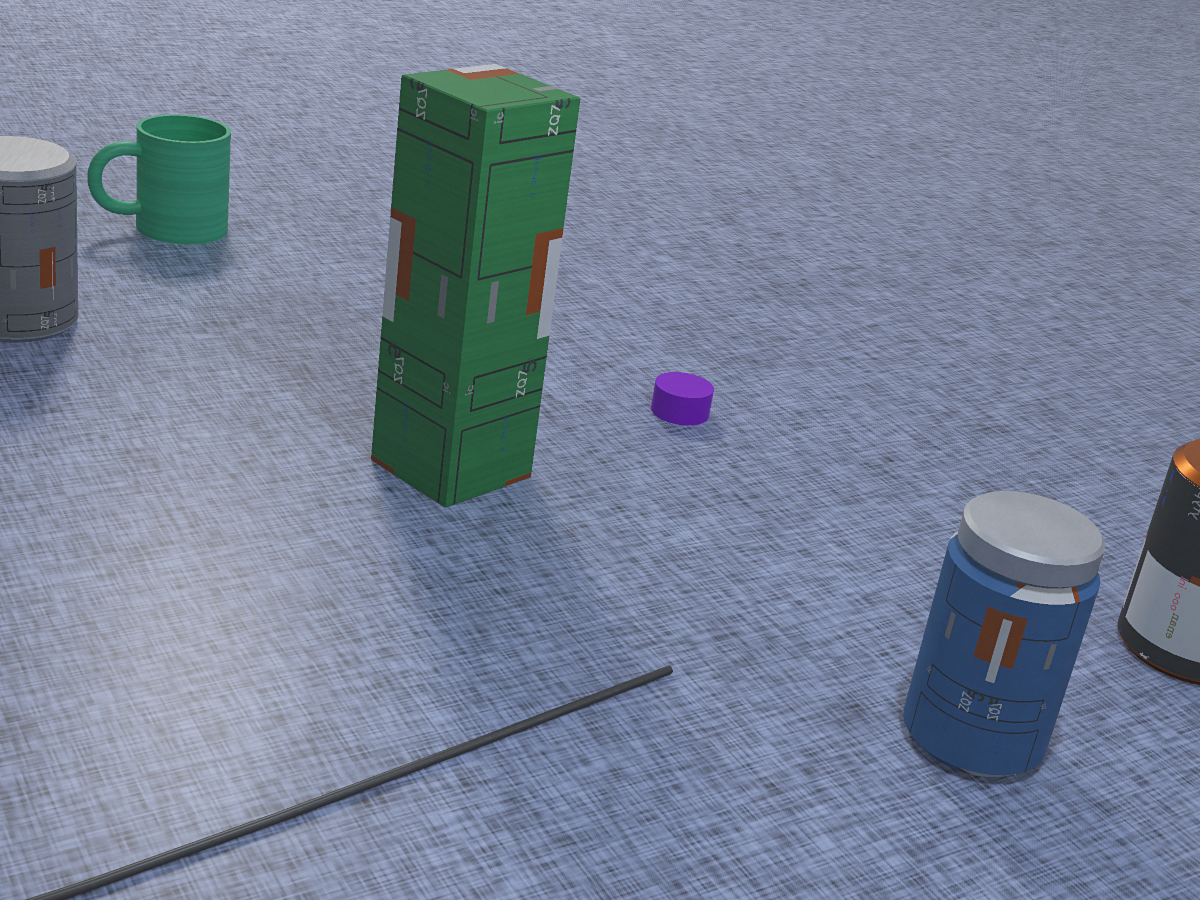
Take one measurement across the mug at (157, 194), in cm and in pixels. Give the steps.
Physical size ≈ 9.5 cm
Opposite edges: (156, 239), (160, 115)
Apparent size = √((160 − 156)² + (239 − 115)²) = 124 px
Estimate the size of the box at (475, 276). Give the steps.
Physical size ≈ 23.6 cm
Opposite edges: (457, 503), (492, 64)
Apparent size = √((492 − 457)² + (503 − 64)²) = 440 px
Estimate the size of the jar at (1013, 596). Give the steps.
Physical size ≈ 12.8 cm
Opposite edges: (958, 769), (1045, 498)
Apparent size = √((1045 − 958)² + (769 − 498)²) = 285 px
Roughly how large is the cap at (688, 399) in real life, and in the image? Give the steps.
Physical size ≈ 3.7 cm
Opposite edges: (653, 393), (711, 403)
Apparent size = √((711 − 653)² + (403 − 393)²) = 59 px
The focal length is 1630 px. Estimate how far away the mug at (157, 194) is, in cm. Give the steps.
Distance from the camera = focal length × physical size ÷ apparent size = 1630 × 9.5 ÷ 124 = 124.9 cm
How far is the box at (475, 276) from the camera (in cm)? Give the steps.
Distance from the camera = focal length × physical size ÷ apparent size = 1630 × 23.6 ÷ 440 = 87.4 cm
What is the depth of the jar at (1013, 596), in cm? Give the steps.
Distance from the camera = focal length × physical size ÷ apparent size = 1630 × 12.8 ÷ 285 = 73.2 cm
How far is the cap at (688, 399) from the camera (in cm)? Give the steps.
Distance from the camera = focal length × physical size ÷ apparent size = 1630 × 3.7 ÷ 59 = 102.2 cm
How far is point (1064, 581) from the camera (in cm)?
69.2
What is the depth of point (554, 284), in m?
0.881
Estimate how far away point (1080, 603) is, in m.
0.699
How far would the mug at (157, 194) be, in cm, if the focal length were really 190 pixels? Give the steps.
Distance from the camera = focal length × physical size ÷ apparent size = 190 × 9.5 ÷ 124 = 14.6 cm
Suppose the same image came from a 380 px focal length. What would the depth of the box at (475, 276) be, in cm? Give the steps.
Distance from the camera = focal length × physical size ÷ apparent size = 380 × 23.6 ÷ 440 = 20.4 cm
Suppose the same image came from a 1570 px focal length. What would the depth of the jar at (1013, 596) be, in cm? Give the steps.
Distance from the camera = focal length × physical size ÷ apparent size = 1570 × 12.8 ÷ 285 = 70.5 cm
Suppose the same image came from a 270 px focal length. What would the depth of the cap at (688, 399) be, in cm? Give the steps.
Distance from the camera = focal length × physical size ÷ apparent size = 270 × 3.7 ÷ 59 = 16.9 cm
